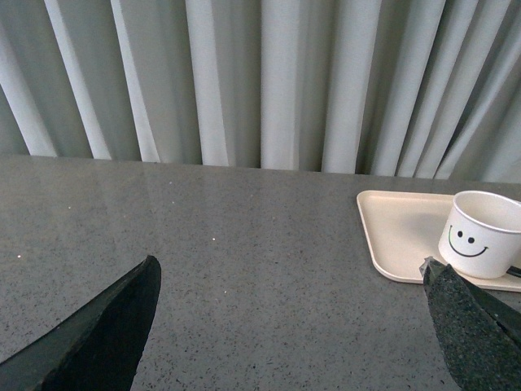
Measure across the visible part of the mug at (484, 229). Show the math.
Physical size ≈ 11.5 cm
Opposite edges: (470, 275), (496, 194)
Size in pixels = √((496 - 470)² + (275 - 194)²) = 85 px
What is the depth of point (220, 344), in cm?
33.6
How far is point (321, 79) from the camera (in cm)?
61.1
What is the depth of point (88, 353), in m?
0.065
